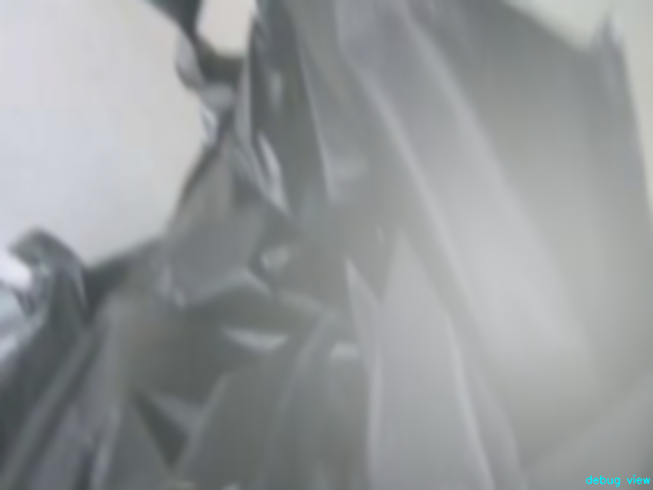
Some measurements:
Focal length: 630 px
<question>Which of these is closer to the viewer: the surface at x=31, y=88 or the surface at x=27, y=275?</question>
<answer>surface at x=31, y=88</answer>
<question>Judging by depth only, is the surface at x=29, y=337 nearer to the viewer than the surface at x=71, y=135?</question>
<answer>No</answer>
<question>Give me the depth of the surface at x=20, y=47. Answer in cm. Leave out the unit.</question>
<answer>56.9</answer>
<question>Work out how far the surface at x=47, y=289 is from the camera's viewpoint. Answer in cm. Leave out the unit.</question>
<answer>74.5</answer>
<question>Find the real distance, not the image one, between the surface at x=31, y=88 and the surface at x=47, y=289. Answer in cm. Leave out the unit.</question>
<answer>20.8</answer>
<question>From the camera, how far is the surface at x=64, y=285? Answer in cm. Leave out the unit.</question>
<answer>73.5</answer>
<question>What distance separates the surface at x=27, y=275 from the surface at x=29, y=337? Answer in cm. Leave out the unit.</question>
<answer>6.5</answer>
